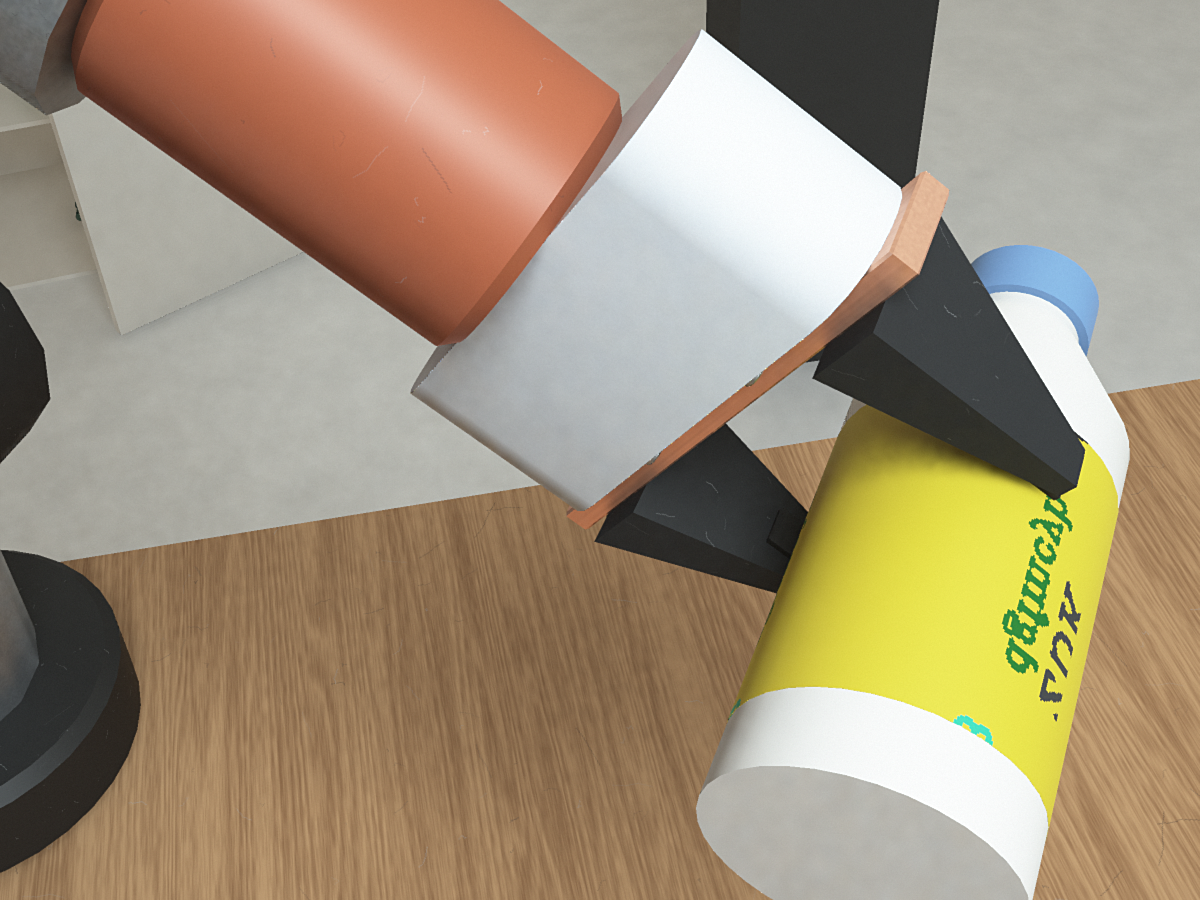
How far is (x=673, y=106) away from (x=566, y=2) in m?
2.31

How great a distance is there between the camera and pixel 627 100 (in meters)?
2.19

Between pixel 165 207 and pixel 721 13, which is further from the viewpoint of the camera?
pixel 165 207

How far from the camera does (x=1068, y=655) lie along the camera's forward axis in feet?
0.82

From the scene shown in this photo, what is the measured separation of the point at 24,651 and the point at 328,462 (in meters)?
1.18

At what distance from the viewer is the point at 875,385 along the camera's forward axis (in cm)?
24.0

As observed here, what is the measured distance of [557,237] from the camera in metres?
0.24

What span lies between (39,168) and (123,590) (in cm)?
172.5

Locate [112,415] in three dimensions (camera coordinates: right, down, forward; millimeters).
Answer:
(-558, -40, 1697)

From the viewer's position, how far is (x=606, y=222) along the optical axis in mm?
234

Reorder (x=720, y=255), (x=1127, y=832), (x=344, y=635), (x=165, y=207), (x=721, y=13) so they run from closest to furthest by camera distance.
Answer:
(x=720, y=255) → (x=1127, y=832) → (x=344, y=635) → (x=721, y=13) → (x=165, y=207)

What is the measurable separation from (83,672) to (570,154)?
296 mm

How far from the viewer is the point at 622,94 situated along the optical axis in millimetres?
2205

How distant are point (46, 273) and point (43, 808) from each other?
5.202 ft

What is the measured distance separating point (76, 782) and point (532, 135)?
301 millimetres

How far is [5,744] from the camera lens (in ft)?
1.45

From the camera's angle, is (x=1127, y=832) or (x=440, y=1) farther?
(x=1127, y=832)

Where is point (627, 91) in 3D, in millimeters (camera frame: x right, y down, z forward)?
(41, -535, 2211)

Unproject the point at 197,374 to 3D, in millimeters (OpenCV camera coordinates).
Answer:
(-475, -89, 1748)

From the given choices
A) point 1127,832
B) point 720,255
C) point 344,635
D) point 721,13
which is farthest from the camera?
point 721,13

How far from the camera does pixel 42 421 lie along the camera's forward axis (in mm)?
1693

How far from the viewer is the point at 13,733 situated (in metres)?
0.45

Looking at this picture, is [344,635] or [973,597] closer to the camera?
[973,597]
